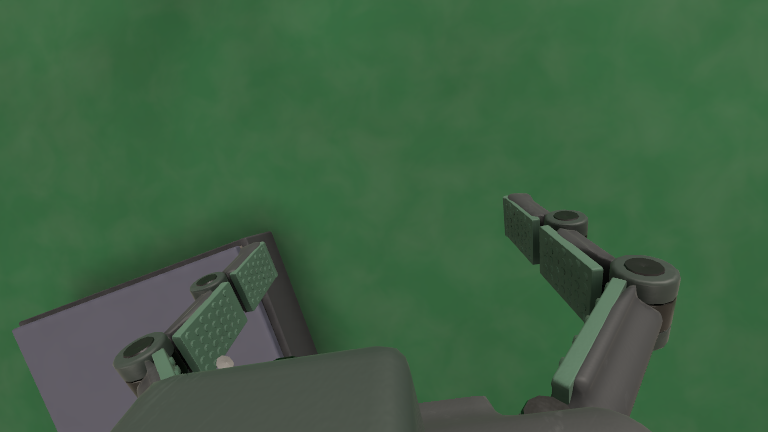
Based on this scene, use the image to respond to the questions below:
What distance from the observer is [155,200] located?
1.055 feet

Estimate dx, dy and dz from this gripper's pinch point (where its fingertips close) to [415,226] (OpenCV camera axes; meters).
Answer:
(0.032, -0.002, 0.123)

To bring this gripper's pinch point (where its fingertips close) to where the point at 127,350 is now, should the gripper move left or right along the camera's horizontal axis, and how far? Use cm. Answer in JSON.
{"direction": "left", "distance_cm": 8.9}

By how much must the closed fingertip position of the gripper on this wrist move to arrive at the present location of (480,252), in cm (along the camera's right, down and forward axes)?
(9.6, 2.3, 11.9)

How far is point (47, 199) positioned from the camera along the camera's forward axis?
33.5cm

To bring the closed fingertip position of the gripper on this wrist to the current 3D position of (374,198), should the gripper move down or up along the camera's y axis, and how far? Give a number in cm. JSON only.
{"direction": "up", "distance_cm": 3.1}

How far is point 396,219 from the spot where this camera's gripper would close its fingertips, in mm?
126

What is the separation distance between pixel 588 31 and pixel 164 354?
0.376m

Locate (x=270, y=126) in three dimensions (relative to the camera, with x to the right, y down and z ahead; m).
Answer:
(-0.117, -0.092, 0.303)

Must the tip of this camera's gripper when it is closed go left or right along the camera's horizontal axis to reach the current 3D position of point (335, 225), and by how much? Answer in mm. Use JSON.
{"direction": "left", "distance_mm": 50}

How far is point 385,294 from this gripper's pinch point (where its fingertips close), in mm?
149

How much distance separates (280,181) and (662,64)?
373mm

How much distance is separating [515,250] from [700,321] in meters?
0.181

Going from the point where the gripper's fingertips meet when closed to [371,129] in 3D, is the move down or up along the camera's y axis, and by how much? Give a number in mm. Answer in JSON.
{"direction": "up", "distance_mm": 99}

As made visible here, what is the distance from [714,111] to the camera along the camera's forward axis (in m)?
0.261

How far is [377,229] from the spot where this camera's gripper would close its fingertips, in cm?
12.8

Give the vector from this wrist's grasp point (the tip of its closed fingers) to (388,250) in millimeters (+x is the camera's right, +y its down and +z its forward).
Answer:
(5, 22, 128)

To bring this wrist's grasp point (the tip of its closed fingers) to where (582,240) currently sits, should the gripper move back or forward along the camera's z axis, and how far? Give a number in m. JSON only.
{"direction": "back", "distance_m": 0.063}

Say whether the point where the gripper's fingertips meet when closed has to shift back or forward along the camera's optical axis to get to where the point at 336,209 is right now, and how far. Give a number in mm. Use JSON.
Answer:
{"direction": "forward", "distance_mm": 130}

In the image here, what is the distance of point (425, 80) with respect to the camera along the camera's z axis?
11.18 inches
